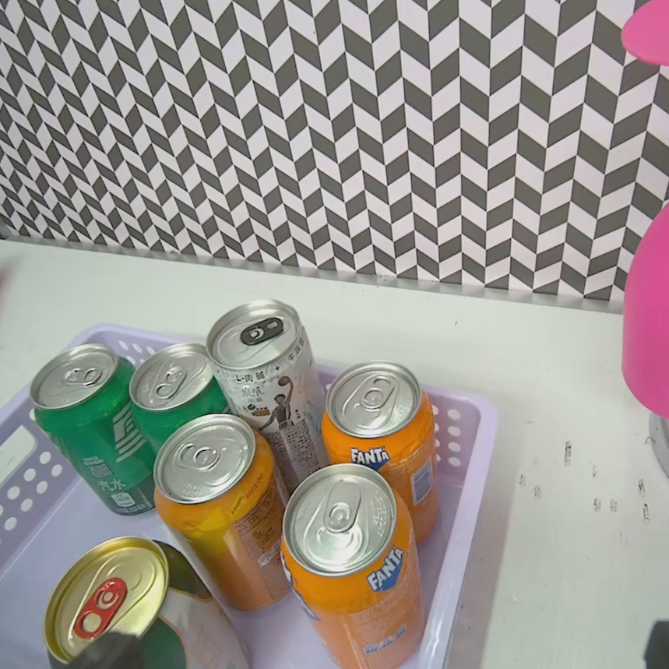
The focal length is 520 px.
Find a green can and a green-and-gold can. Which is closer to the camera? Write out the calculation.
Green can: pixel (81, 388), depth: about 32.8 cm
Green-and-gold can: pixel (132, 589), depth: about 23.5 cm
Comparison: 23.5 < 32.8
Closer to the camera: green-and-gold can
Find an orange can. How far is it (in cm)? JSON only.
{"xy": [350, 540], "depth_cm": 23.5}
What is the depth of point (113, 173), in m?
0.615
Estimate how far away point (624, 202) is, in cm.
45.2
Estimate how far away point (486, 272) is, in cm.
53.3
